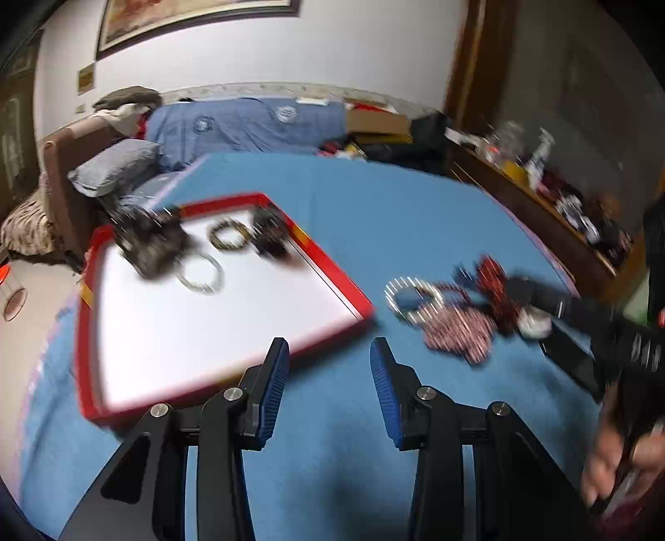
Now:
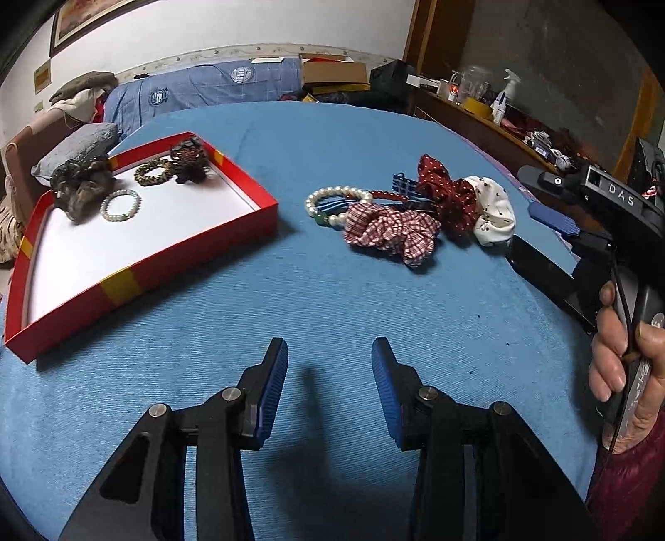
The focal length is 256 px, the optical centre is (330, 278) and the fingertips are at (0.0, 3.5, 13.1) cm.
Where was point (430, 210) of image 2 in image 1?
[488, 311]
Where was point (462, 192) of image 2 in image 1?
[515, 296]
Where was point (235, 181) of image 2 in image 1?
[322, 268]
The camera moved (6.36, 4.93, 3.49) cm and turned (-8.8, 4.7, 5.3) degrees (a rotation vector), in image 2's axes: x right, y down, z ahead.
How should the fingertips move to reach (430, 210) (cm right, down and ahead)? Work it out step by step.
In image 1: (488, 311)
Lens distortion: too large to triangulate
Depth by eye ≈ 23.3 cm
Right of the camera ≈ 9.9 cm
Down from the camera ≈ -6.8 cm
From the fingertips = (right, down, depth) - fingertips = (9.9, -6.8, 23.3) - (0.0, 3.5, 13.1) = (9.9, -10.3, 10.2) cm
Between the fingers? no
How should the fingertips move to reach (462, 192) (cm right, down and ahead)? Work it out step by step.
In image 1: (515, 296)
Lens distortion: too large to triangulate
Depth by eye ≈ 22.1 cm
Right of the camera ≈ 13.3 cm
Down from the camera ≈ -8.6 cm
From the fingertips = (right, down, depth) - fingertips = (13.3, -8.6, 22.1) - (0.0, 3.5, 13.1) = (13.3, -12.1, 9.0) cm
Between the fingers? no
